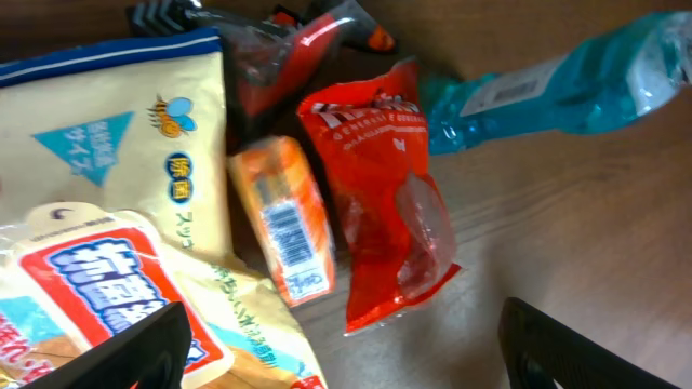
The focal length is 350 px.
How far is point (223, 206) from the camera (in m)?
0.156
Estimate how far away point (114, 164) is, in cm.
12.8
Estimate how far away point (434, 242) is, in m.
0.175
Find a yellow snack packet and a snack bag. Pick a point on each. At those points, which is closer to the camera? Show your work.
Yellow snack packet: pixel (92, 273), depth ≈ 13.0 cm
Snack bag: pixel (361, 117), depth ≈ 18.0 cm
Compare the depths: 13.0 < 18.0
Answer: yellow snack packet
